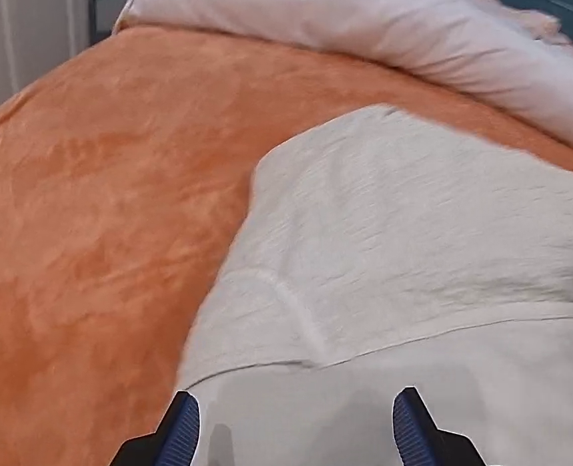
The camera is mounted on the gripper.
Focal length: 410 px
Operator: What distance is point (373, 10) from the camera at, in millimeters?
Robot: 742 millimeters
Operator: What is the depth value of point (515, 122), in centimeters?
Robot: 74.0 centimeters
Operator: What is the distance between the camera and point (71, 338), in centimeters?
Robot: 25.0 centimeters
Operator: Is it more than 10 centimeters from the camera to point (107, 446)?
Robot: yes
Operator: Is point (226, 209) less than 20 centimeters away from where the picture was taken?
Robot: no
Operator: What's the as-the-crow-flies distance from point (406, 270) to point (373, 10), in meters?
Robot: 0.747 meters
